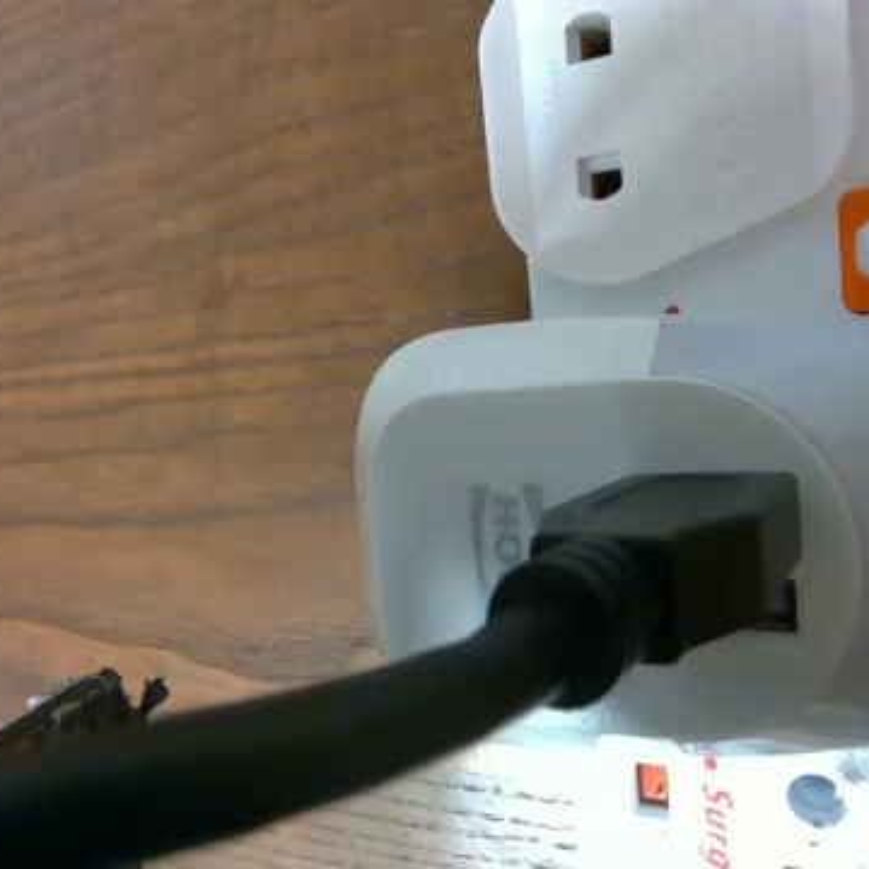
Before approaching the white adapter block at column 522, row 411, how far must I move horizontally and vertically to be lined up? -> Slide 0.3 centimetres to the right and 3.9 centimetres up.
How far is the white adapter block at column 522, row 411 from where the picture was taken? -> 8.2 centimetres or so.
